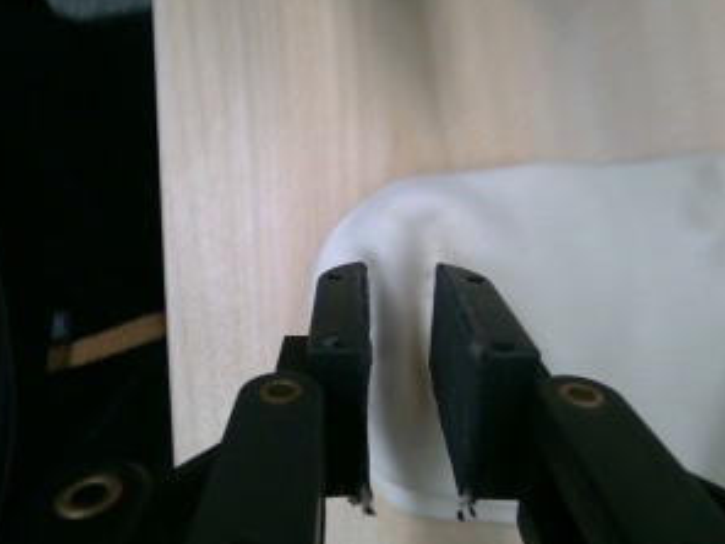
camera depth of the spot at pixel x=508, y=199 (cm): 14.5
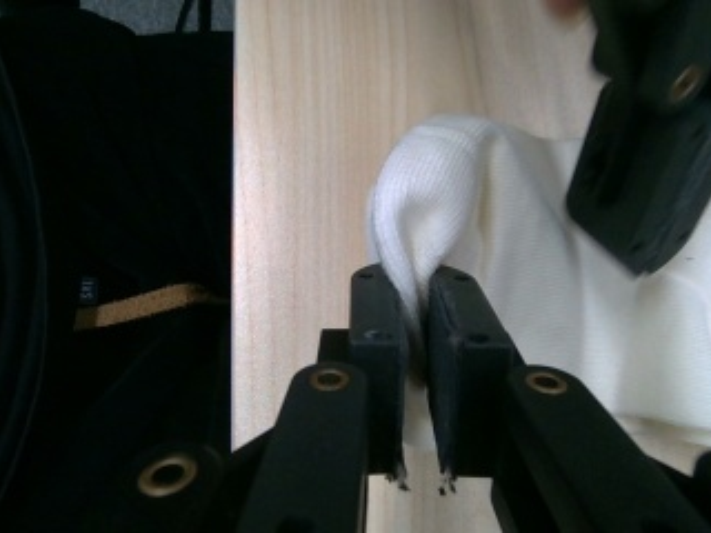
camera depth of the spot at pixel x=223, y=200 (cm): 27.2
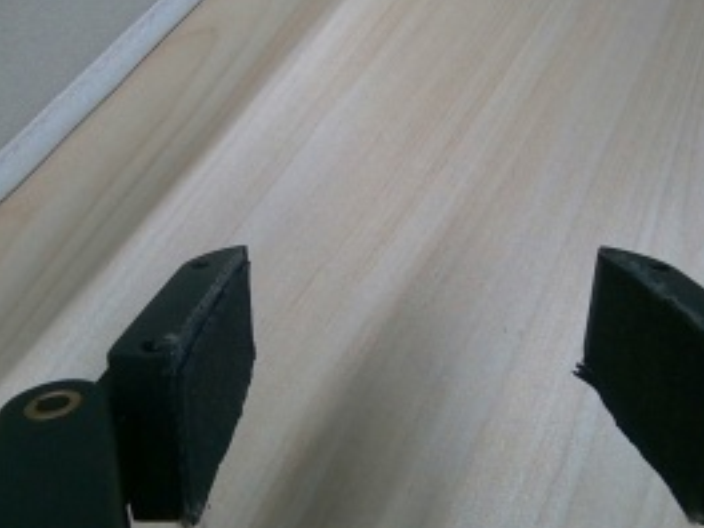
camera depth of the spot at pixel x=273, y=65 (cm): 18.6
